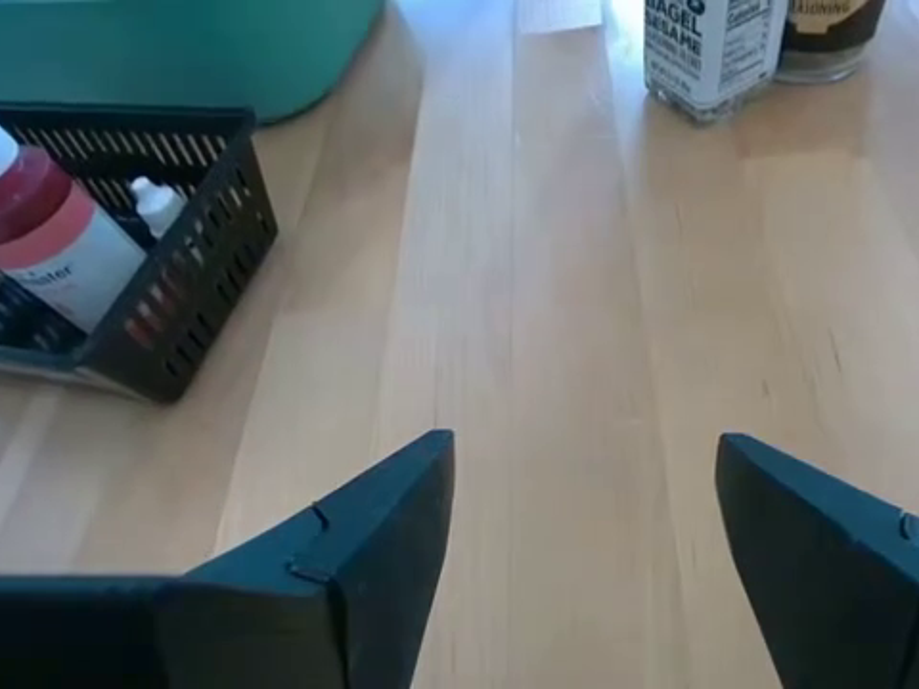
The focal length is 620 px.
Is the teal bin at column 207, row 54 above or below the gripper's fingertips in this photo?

above

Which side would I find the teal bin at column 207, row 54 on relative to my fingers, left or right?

left

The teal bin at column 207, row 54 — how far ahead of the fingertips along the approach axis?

0.200 meters

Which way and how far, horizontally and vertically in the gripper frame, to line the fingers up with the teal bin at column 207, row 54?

0.151 meters left, 0.086 meters up

